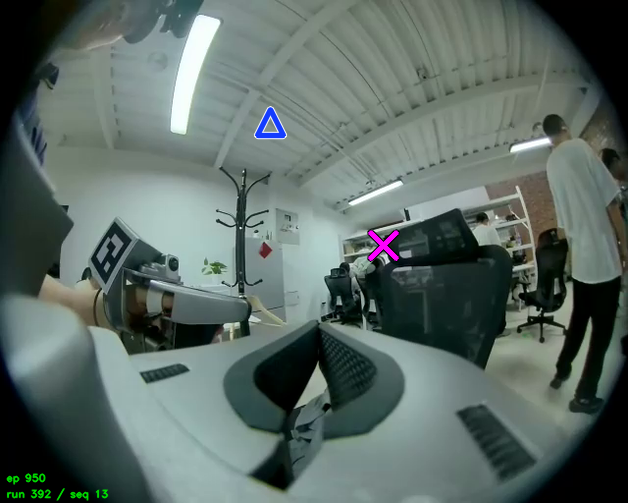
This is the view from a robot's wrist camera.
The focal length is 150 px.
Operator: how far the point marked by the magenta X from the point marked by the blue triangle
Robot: approx 2.99m
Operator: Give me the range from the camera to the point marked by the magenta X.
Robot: It's roughly 3.11m from the lens.
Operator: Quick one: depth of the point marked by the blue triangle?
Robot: Roughly 1.44m.
